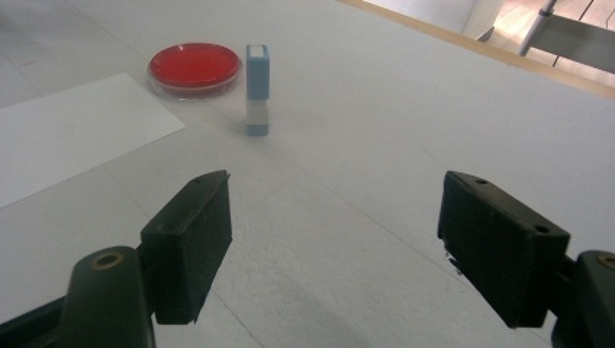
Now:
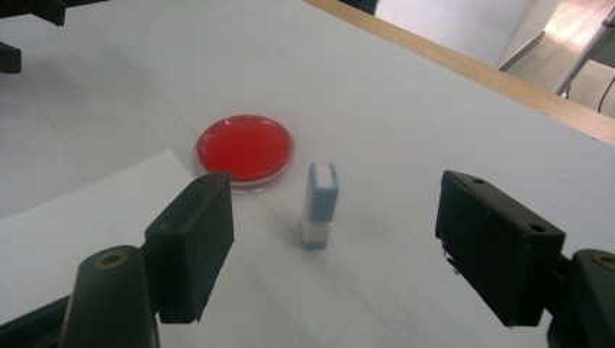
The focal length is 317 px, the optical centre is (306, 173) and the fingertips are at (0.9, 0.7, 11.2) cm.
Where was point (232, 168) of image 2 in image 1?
[184, 79]
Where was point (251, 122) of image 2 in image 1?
[203, 47]
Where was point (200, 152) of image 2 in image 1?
[153, 68]
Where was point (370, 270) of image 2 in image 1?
[307, 148]
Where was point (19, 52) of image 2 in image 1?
out of view
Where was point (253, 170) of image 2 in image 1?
[203, 80]
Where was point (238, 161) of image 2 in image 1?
[189, 75]
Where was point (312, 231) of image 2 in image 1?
[252, 110]
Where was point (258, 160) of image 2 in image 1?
[208, 73]
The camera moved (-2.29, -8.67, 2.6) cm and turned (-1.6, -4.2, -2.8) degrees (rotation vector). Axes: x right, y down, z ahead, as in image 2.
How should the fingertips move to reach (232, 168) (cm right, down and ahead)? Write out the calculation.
Same point in image 1: (184, 79)
Lens distortion: small
With the camera's turn undone = (184, 79) rotated by (1.6, 4.2, 2.8) degrees = (214, 67)
Shift in y = 67 - 168 = -101 px
Pixels from centre = 67 - 173 = -106 px
Depth = (focal length · move down - pixels from centre · move ahead) / shift = (317 · (-8.67) - (-106) · 2.6) / (-101) = (-2748.39 - (-275.6)) / (-101) = -2472.79 / (-101) = 24.5 cm
Right of the camera = (x - centre x) · depth / focal length = (232 - 306) · 24.5 / 317 = -5.7 cm
Down from the camera = (y - centre y) · depth / focal length = (168 - 173) · 24.5 / 317 = -0.4 cm
From the fingertips = (right, down, depth) - fingertips = (-5.7, -0.4, 24.5) - (0.9, 0.7, 11.2) = (-6.6, -1.1, 13.3) cm
Between the fingers? no
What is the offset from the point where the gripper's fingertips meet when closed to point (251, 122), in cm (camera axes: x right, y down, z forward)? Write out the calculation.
Same point in image 1: (203, 47)
Lens distortion: small
With the camera's turn undone = (203, 47) rotated by (1.6, 4.2, 2.8) degrees = (233, 35)
Shift in y = 35 - 122 = -87 px
Pixels from centre = 35 - 173 = -138 px
Depth = (focal length · move down - pixels from centre · move ahead) / shift = (317 · (-8.67) - (-138) · 2.6) / (-87) = (-2748.39 - (-358.8)) / (-87) = -2389.59 / (-87) = 27.5 cm
Right of the camera = (x - centre x) · depth / focal length = (251 - 306) · 27.5 / 317 = -4.8 cm
Down from the camera = (y - centre y) · depth / focal length = (122 - 173) · 27.5 / 317 = -4.4 cm
From the fingertips = (right, down, depth) - fingertips = (-4.8, -4.4, 27.5) - (0.9, 0.7, 11.2) = (-5.7, -5.1, 16.3) cm
Between the fingers? no
